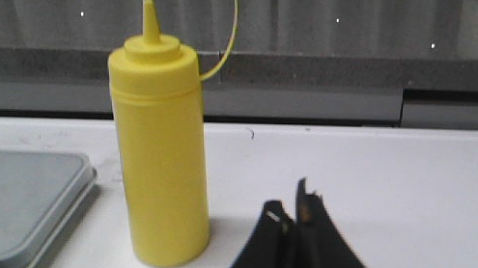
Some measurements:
Measure the sideways offset of the scale near (33, 193) from the jaws. In mm, please. Digits only. Count left as positive.
+216
Along the approach direction, how far is the scale near (33, 193) past the fingertips? In mm, please. Digits only.
251
